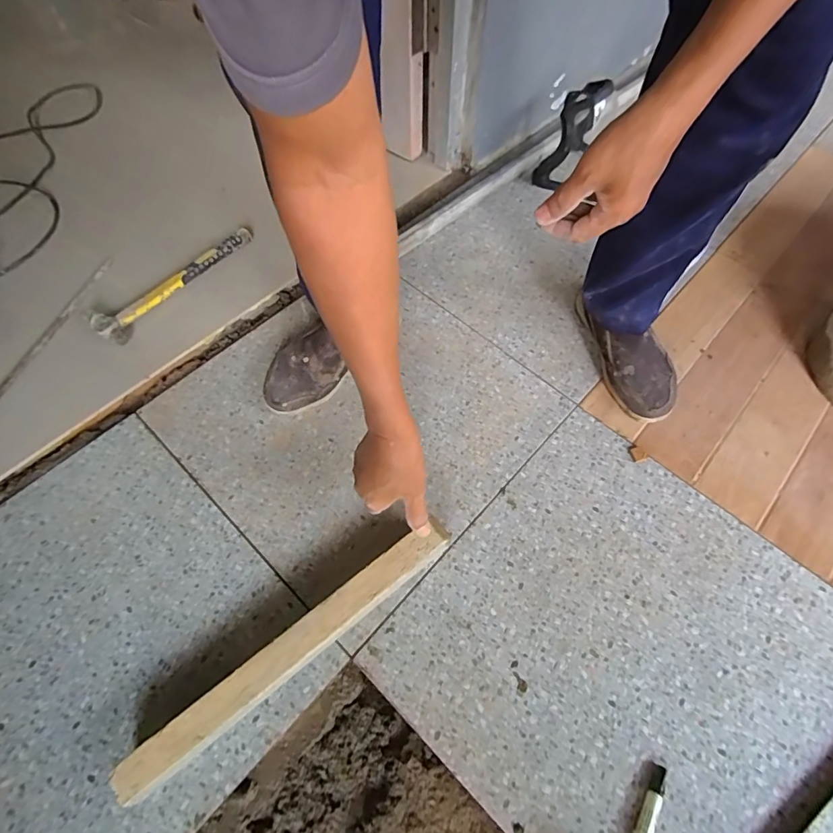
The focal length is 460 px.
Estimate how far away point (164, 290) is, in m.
0.80
